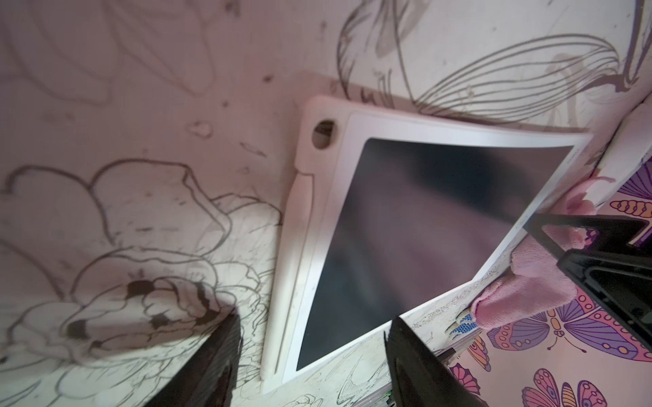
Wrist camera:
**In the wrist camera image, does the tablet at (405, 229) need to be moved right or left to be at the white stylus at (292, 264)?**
left

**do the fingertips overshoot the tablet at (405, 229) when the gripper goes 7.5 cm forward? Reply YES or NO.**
YES

